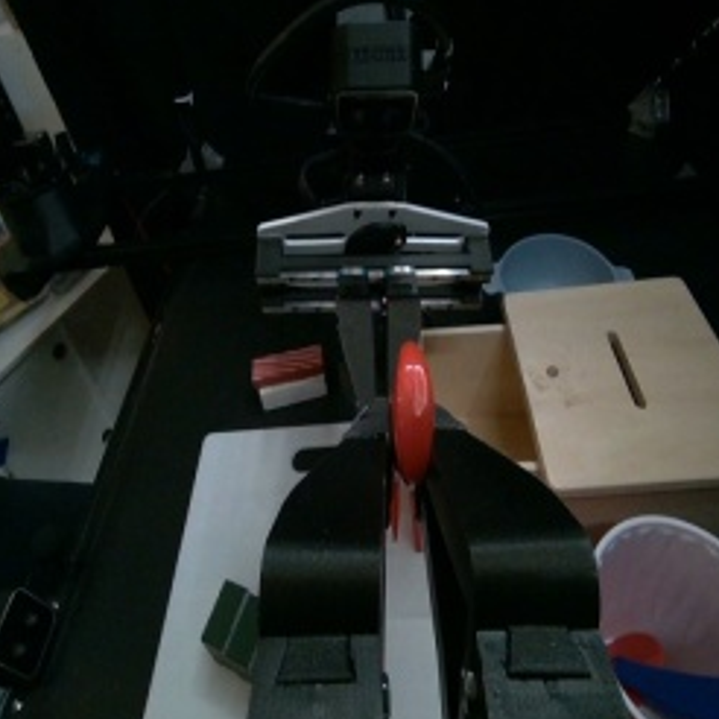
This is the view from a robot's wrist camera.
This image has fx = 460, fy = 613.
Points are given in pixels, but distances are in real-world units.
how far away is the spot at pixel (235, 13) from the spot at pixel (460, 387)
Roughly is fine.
roughly 18 inches
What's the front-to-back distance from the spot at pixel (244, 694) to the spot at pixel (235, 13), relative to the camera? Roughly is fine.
roughly 9 inches
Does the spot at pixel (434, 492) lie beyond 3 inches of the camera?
yep
